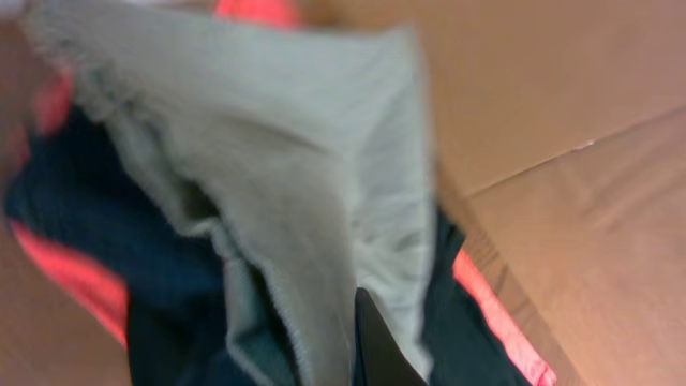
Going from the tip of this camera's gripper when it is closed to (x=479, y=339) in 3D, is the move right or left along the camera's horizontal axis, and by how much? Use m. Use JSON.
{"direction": "right", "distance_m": 0.175}

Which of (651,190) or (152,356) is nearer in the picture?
(152,356)

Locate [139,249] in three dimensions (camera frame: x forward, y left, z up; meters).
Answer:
(0.274, 0.158, -0.046)

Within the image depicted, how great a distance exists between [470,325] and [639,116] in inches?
11.63

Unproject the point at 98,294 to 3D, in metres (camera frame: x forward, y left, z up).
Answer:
(0.270, 0.190, -0.081)

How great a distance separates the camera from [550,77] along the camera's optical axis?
1.278 ft

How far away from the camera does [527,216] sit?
1.582ft

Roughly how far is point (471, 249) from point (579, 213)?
0.15 meters

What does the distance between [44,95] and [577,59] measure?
51.0 cm

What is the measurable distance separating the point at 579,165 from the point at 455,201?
0.568ft

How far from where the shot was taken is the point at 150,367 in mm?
262

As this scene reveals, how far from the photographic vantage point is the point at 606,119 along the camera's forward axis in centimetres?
37.2

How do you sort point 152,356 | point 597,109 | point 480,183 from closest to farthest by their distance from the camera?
point 152,356 < point 597,109 < point 480,183

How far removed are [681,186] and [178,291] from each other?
0.49 metres

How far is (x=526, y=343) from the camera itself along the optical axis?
495 millimetres

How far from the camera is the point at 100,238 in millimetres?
272

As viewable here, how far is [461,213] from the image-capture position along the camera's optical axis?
1.751 feet

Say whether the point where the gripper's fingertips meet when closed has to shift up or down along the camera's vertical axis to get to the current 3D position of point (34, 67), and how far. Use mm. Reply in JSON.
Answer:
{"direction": "up", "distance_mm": 141}

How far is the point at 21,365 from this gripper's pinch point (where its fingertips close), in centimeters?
27.9

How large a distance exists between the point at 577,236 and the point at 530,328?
16.2 centimetres

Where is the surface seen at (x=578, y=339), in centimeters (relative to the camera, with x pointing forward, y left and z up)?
(51.1, -35.4, -21.9)

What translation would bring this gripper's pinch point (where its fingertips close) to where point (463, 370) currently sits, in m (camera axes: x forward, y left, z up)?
(0.316, -0.147, -0.178)

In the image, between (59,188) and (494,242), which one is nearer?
(59,188)

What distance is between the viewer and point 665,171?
0.36 meters

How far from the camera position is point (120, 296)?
27.2 cm

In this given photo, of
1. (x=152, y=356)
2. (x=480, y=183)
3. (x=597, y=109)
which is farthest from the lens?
(x=480, y=183)

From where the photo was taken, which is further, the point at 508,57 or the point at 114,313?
the point at 508,57
